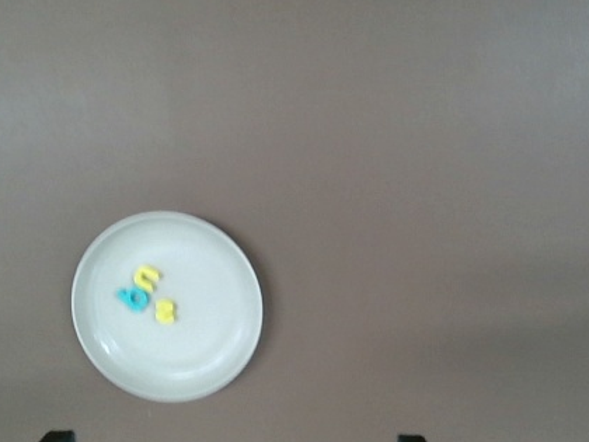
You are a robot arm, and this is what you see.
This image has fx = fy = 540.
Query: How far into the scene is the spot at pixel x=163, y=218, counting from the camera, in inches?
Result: Roughly 21.5 in.
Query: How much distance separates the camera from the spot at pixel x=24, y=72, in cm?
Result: Roughly 55.0 cm.
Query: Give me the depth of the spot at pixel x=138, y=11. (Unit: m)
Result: Roughly 0.543 m.
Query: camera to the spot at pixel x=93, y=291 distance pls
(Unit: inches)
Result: Roughly 22.1 in.
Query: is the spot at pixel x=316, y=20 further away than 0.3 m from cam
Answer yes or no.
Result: Yes.
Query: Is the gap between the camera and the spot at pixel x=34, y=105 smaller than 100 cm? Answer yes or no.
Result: Yes.
